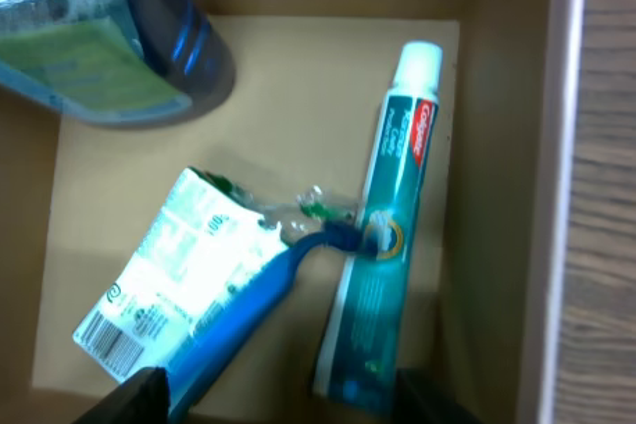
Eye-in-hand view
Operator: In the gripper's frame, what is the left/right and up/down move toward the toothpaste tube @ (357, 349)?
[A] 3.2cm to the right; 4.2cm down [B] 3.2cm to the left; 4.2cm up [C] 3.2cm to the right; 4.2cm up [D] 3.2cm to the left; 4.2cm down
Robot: [A]
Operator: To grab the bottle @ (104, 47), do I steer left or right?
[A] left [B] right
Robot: [A]
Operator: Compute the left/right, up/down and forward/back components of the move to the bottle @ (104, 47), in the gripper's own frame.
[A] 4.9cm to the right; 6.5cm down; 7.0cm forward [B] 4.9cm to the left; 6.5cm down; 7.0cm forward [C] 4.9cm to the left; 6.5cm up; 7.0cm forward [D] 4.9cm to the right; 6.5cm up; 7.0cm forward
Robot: [C]
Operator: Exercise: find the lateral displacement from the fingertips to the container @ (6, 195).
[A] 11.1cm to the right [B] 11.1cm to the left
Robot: [B]
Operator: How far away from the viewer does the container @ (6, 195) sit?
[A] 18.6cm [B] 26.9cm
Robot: [A]
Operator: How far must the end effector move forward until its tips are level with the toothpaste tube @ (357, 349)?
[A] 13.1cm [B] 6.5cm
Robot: [B]
